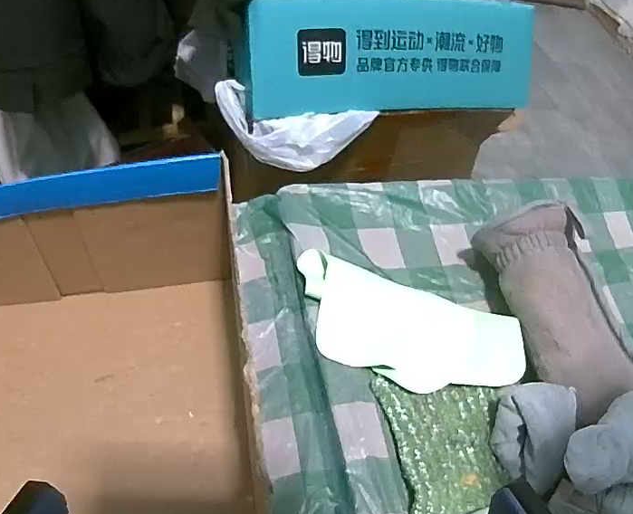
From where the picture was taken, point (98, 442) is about 29.8 centimeters away.
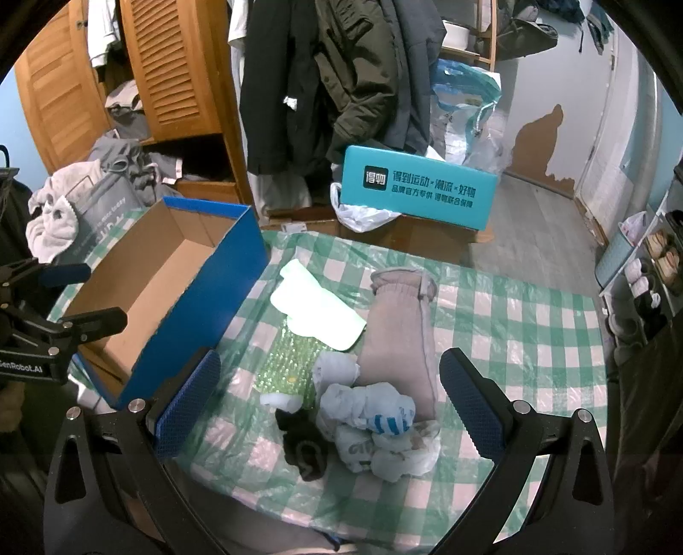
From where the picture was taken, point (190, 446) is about 23.2 centimeters away.
